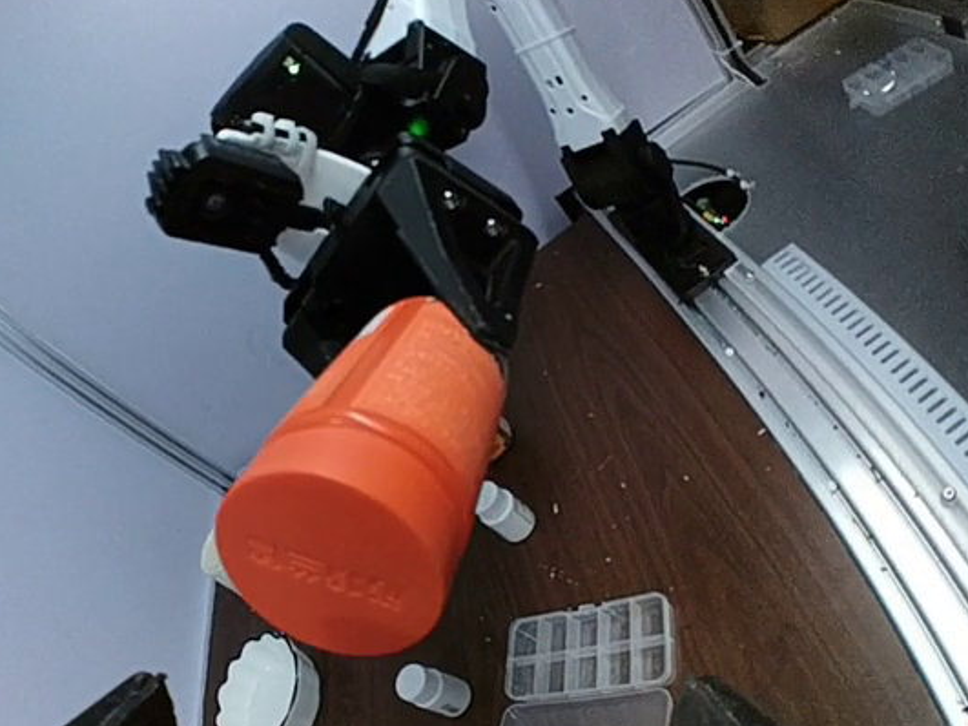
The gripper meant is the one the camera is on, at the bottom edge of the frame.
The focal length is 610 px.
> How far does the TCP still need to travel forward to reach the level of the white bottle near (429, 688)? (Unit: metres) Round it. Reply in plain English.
0.24 m from the fingertips.
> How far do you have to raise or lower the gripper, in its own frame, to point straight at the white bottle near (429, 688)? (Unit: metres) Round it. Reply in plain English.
The gripper should go 0.28 m down.
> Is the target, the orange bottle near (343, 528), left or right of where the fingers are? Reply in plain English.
Left!
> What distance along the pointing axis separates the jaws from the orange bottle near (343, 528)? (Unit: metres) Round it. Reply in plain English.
Approximately 0.03 m.
